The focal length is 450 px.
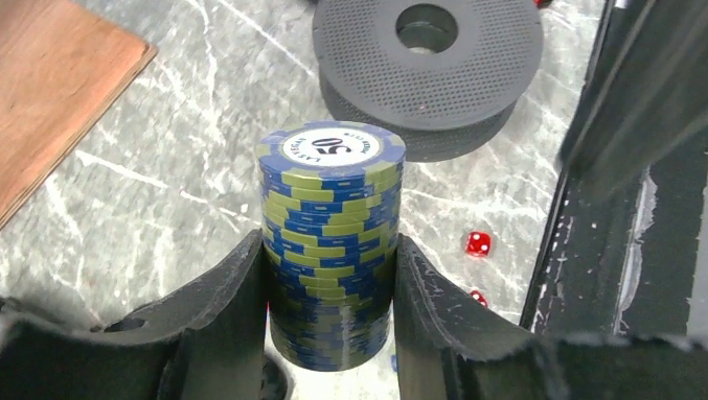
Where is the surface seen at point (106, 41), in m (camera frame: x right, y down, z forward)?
(-0.253, -0.162, 0.454)

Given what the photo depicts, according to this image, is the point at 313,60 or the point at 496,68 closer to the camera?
the point at 496,68

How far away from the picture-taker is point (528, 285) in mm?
380

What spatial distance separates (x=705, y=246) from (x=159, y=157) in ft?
1.622

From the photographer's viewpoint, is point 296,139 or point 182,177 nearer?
point 296,139

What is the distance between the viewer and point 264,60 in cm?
45.7

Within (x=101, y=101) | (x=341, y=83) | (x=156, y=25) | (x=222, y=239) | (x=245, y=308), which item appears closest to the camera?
(x=245, y=308)

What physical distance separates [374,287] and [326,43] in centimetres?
30.4

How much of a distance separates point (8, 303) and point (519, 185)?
0.425 meters

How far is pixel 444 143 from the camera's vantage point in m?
0.382

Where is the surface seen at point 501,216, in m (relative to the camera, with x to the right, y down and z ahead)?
(0.131, 0.015, 0.400)

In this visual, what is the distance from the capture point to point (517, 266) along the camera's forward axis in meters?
0.386

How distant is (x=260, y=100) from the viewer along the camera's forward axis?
0.442 metres

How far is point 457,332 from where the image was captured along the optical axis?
0.072m

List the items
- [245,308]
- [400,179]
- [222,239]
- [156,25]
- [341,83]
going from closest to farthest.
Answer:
[245,308] → [400,179] → [341,83] → [222,239] → [156,25]

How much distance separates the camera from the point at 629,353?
33mm

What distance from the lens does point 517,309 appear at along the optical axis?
0.374 meters

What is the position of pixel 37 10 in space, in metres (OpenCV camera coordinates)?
(-0.334, -0.200, 0.468)

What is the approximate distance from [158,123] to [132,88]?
52mm

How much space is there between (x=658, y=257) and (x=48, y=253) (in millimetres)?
529

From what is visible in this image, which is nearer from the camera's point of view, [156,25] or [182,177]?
[182,177]

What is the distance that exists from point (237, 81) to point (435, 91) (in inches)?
8.00

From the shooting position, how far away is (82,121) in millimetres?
425
